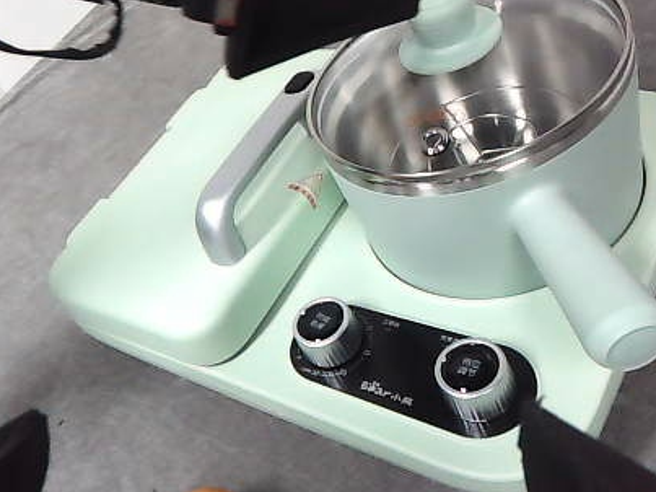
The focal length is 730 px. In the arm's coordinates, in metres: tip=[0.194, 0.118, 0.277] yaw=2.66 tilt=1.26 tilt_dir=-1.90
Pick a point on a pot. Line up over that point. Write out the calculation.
Pot: at (482, 219)
Spot straight below the gripper: below the picture
Gap right in the picture ~ 0.038 m
Gap up in the picture ~ 0.187 m
Picture right, in the arm's axes = (cos(yaw), sin(yaw)) = (cos(2.66), sin(2.66)) = (-0.886, 0.463)
Picture up, in the arm's axes = (-sin(yaw), cos(yaw)) = (-0.463, -0.886)
Move = gap right * picture right + gap up * picture up = 0.038 * (-0.886, 0.463) + 0.187 * (-0.463, -0.886) = (-0.120, -0.148) m
New position = tip + move = (0.194, 0.118) + (-0.120, -0.148) = (0.074, -0.030) m
Distance to move = sqrt((-0.120)**2 + (-0.148)**2) = 0.191 m
Lined up to begin with (within 0.02 m)? 0.191 >= 0.02, so no
